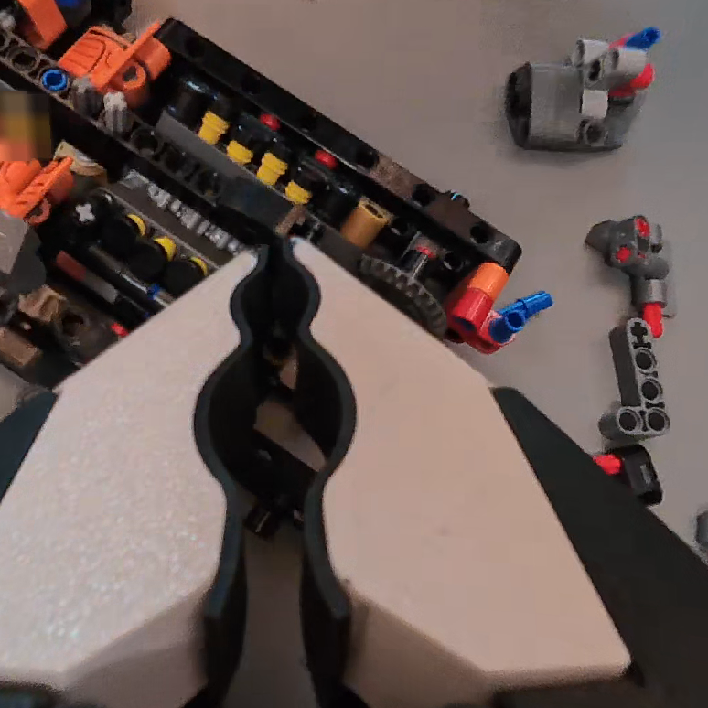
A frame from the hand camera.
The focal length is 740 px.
Operator: Which is more close to camera, point x=367, y=331 or point x=469, y=257?
A: point x=367, y=331
B: point x=469, y=257
Robot: A: point x=367, y=331
Operator: which of point x=252, y=622 and point x=414, y=157 does the camera see from farther away
A: point x=414, y=157
B: point x=252, y=622
Robot: A: point x=414, y=157
Operator: How far does the camera sit from point x=162, y=69?
A: 32 cm
B: 17 cm
Robot: B: 17 cm
Operator: Distance of point x=198, y=441 from camera < 20 cm?
A: Yes
B: No
Robot: A: Yes
Operator: what is distance of point x=125, y=123 to the camera
A: 11 cm
B: 15 cm
Robot: B: 15 cm
Operator: need distance point x=252, y=622 to point x=469, y=257
A: 7 cm
B: 14 cm
C: 10 cm
Robot: C: 10 cm
